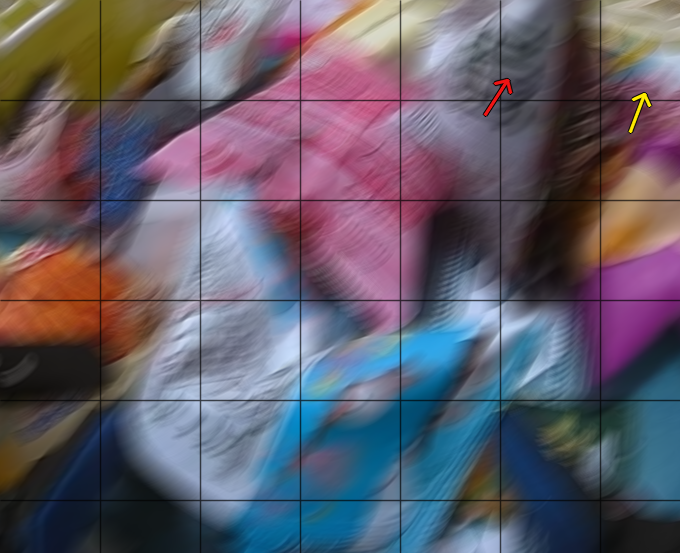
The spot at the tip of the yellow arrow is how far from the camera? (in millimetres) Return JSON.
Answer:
{"estimate_mm": 114}
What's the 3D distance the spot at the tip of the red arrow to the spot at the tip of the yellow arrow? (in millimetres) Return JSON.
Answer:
{"estimate_mm": 65}
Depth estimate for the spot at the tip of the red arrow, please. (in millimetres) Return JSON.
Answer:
{"estimate_mm": 102}
